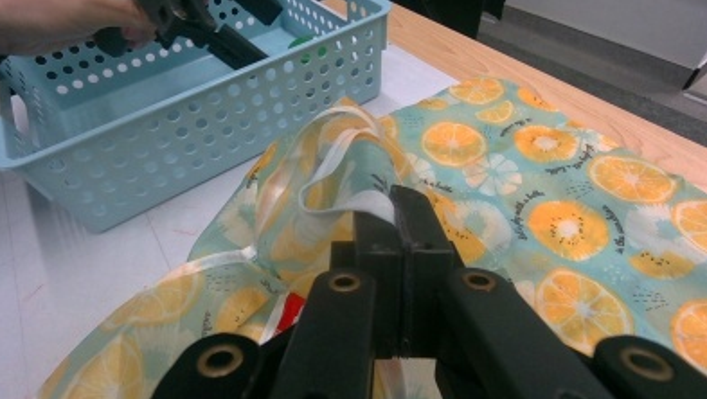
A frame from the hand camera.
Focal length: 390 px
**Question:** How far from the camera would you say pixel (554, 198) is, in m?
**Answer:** ~0.269 meters

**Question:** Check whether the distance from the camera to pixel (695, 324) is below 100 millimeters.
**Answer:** No

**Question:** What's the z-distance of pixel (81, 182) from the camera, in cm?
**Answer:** ~25.1 centimeters

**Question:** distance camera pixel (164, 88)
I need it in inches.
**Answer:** ~16.0 inches

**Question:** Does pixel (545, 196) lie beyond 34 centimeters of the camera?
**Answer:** No

